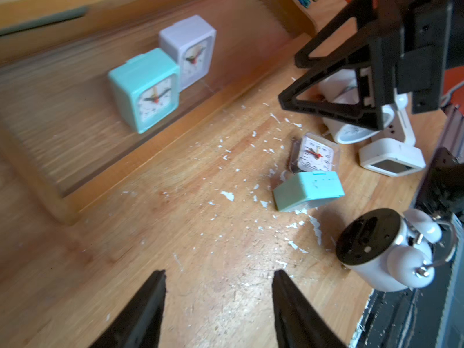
Compute the left/right, up/down and forward/back components of the move to the white square clock at pixel (187, 40), in the hand frame.
(A) right by 3.1 centimetres, down by 10.8 centimetres, forward by 18.1 centimetres (B) right by 3.1 centimetres, up by 10.8 centimetres, forward by 18.1 centimetres (C) left by 3.1 centimetres, up by 10.8 centimetres, forward by 18.1 centimetres (D) left by 3.1 centimetres, down by 10.8 centimetres, forward by 18.1 centimetres

C

how much do we translate the arm in the plane normal to the approach direction to target the teal square clock at pixel (144, 80)
(A) right by 6.5 centimetres, down by 7.5 centimetres (B) left by 6.5 centimetres, down by 7.5 centimetres (C) right by 6.5 centimetres, up by 7.5 centimetres (D) left by 6.5 centimetres, up by 7.5 centimetres

D

Along the approach vector, what's the offset from the TCP to the teal square clock at pixel (144, 80)?
(A) 7.3 centimetres (B) 12.9 centimetres

B

